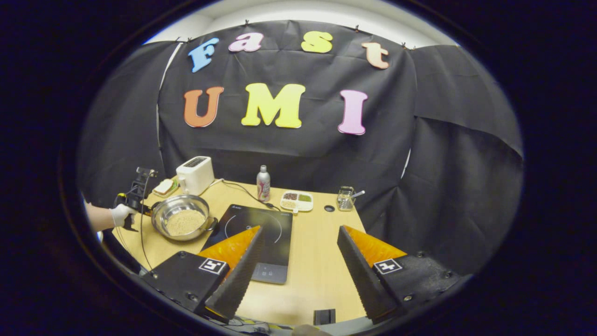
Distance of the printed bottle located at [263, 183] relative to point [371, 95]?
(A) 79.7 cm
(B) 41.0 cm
A

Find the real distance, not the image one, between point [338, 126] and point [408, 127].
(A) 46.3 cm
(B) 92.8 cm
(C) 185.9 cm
A

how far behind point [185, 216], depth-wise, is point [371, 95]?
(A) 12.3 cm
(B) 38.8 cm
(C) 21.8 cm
C

